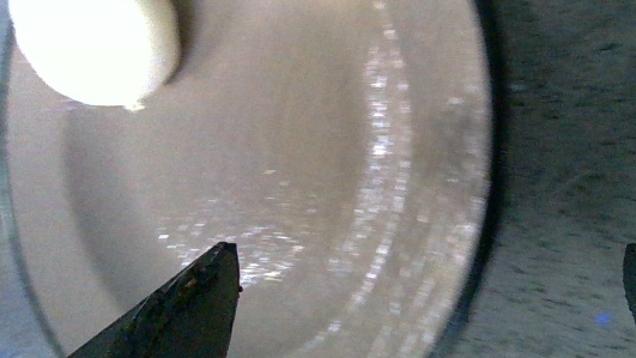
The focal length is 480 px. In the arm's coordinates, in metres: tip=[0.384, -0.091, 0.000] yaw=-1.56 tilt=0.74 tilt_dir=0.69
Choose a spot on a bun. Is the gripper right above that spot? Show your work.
Bun: at (95, 24)
Spot straight below the gripper: (493, 229)
Gap right in the picture ≈ -0.133 m
Gap up in the picture ≈ 0.068 m
Picture right, in the arm's axes = (cos(yaw), sin(yaw)) = (cos(-1.56), sin(-1.56)) = (0.011, -1.000)
Picture up, in the arm's axes = (-sin(yaw), cos(yaw)) = (1.000, 0.011)
Move = gap right × picture right + gap up × picture up = -0.133 × (0.011, -1.000) + 0.068 × (1.000, 0.011) = (0.067, 0.134) m
Goal = tip + move = (0.384, -0.091) + (0.067, 0.134) = (0.451, 0.043) m
Distance to move = √(0.067² + 0.134²) = 0.150 m
Lined up (within 0.02 m)? 0.150 ≥ 0.02, so no
